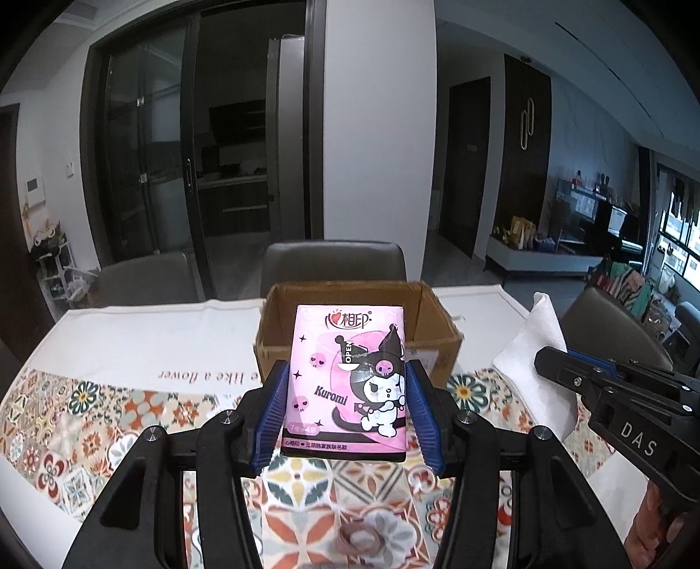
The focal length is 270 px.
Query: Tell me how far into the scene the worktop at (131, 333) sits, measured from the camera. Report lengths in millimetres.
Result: roughly 489 mm
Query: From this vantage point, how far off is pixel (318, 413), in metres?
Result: roughly 0.099 m
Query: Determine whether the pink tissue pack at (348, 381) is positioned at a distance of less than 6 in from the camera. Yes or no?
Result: yes
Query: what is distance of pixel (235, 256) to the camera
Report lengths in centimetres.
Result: roughly 266.5 cm
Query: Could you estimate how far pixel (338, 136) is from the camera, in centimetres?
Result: roughly 113.4 cm
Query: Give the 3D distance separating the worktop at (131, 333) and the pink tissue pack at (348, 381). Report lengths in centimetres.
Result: roughly 64.4 cm
